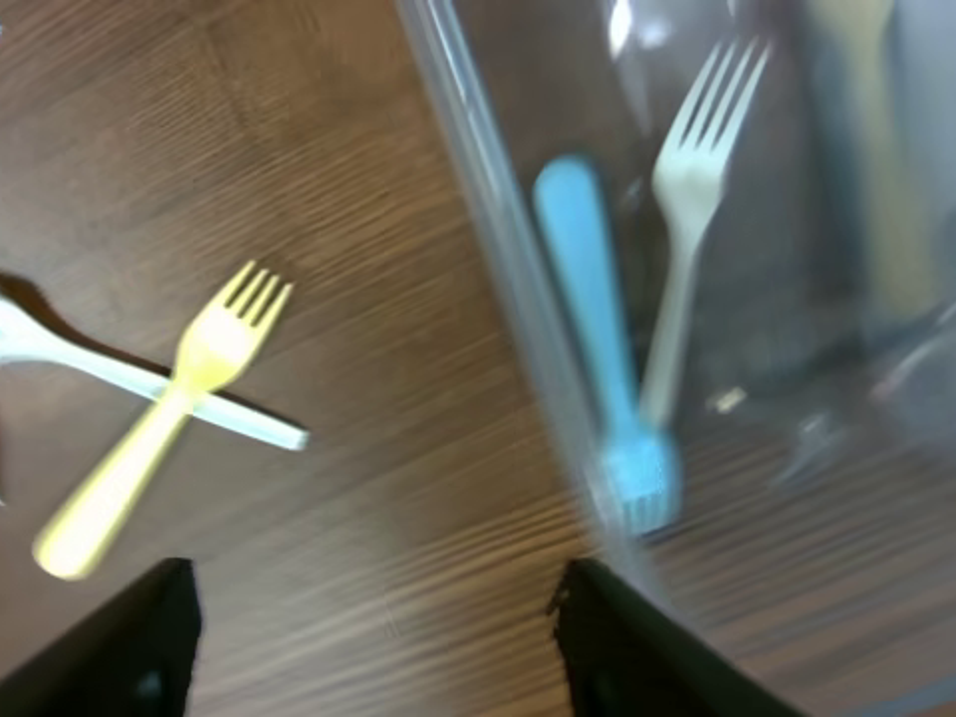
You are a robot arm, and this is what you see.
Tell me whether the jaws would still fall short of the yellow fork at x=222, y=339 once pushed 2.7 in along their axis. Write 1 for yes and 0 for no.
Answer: 1
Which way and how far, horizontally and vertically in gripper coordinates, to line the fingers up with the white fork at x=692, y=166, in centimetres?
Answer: right by 11.6, up by 3.1
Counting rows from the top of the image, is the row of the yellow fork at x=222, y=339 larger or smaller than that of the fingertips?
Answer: smaller
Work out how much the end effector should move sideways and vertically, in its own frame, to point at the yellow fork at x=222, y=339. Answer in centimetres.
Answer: left by 6.3, down by 3.1
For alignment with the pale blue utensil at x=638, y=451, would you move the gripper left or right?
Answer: right
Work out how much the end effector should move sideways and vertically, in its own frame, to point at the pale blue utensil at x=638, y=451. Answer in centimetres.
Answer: right by 10.6, down by 8.1
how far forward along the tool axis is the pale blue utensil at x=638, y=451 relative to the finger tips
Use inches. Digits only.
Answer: 6.1
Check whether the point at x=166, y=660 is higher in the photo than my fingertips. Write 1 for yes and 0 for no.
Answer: 0
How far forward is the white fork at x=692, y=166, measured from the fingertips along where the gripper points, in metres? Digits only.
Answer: 0.179
